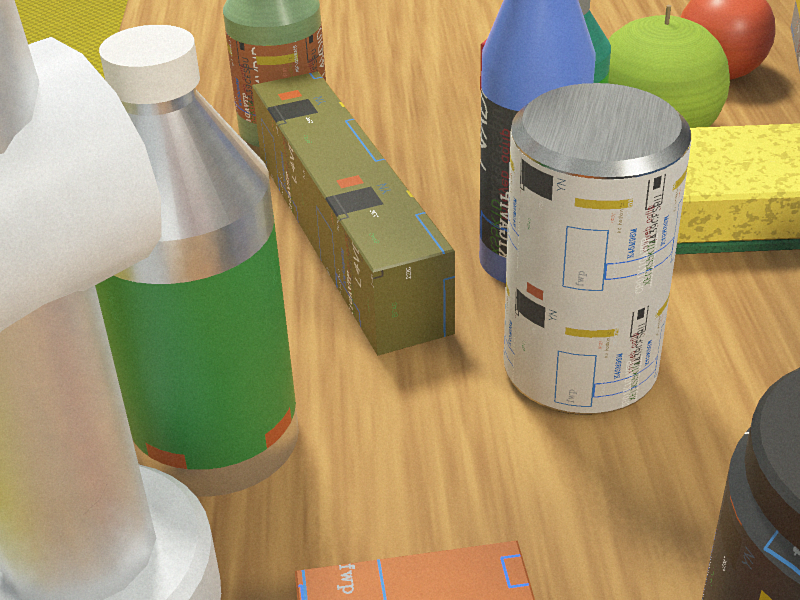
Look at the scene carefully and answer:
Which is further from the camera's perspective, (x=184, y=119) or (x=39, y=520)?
(x=184, y=119)

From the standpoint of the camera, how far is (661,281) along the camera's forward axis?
445mm

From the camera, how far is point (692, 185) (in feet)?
1.811

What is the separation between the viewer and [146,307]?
15.47 inches

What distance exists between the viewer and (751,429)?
307 millimetres

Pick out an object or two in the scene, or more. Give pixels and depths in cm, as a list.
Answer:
- box [356,214]: 51.6 cm
- can [591,244]: 42.1 cm

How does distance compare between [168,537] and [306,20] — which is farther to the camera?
[306,20]

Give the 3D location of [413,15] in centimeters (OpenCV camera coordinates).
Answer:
(0.9, -19.5, 79.2)

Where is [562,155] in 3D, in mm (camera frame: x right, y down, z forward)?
(57, -51, 408)

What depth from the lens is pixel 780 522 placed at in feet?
0.956

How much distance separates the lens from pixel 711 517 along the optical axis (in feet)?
1.422

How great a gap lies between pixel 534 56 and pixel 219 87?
29.4 centimetres

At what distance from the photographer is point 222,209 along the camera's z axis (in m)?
0.380

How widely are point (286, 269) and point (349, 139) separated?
0.071m

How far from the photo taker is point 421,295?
500 millimetres

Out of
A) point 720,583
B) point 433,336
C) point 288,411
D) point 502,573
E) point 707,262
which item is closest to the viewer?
point 720,583

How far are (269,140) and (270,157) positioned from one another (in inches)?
0.47

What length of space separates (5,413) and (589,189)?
0.209 meters
